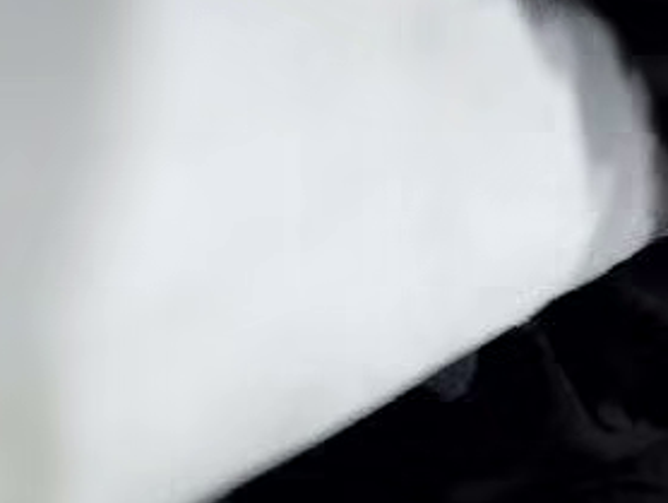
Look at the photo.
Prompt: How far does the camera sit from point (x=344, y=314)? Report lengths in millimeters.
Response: It's 62 millimeters away.

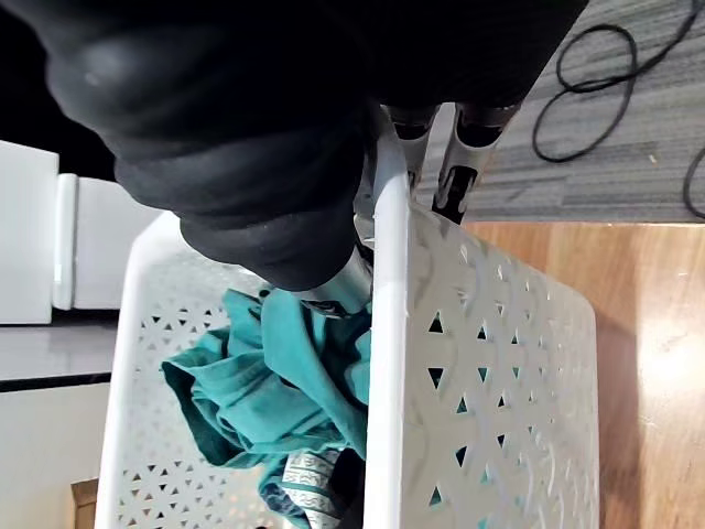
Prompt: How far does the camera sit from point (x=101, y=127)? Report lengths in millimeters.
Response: It's 45 millimeters away.

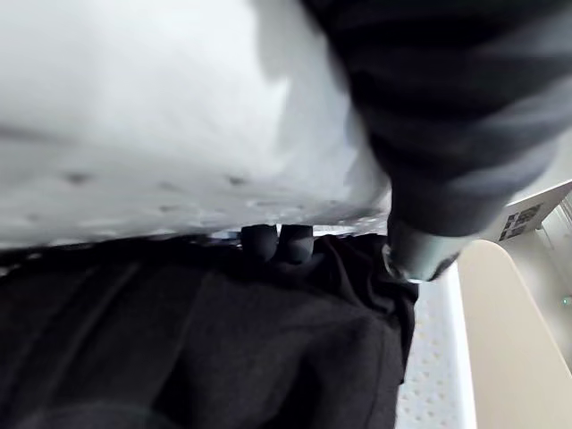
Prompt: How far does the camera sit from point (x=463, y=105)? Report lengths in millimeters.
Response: It's 39 millimeters away.

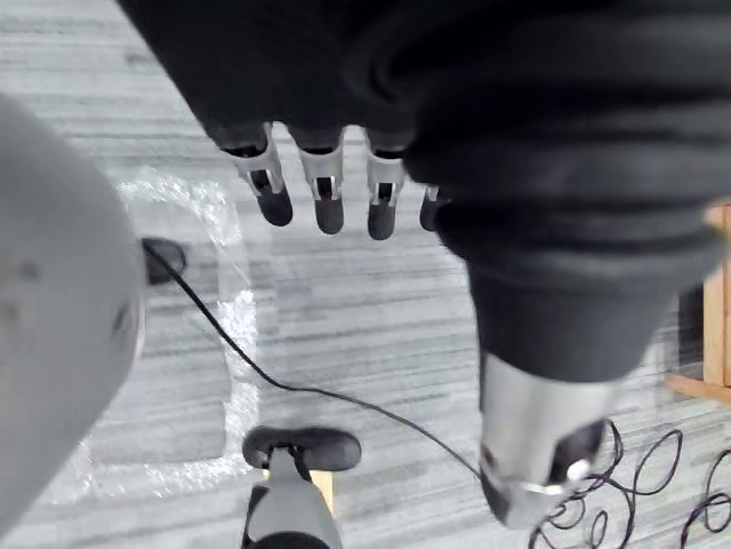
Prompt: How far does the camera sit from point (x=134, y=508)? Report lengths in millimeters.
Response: It's 543 millimeters away.

